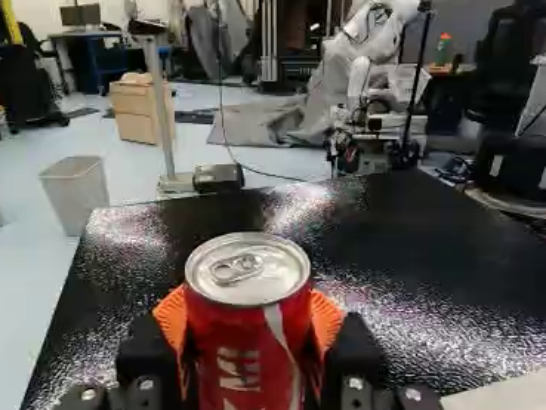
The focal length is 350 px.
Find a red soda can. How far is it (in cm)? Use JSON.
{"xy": [250, 391], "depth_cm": 16.0}
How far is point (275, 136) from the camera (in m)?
3.409
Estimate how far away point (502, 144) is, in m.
1.337
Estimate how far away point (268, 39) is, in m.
5.007
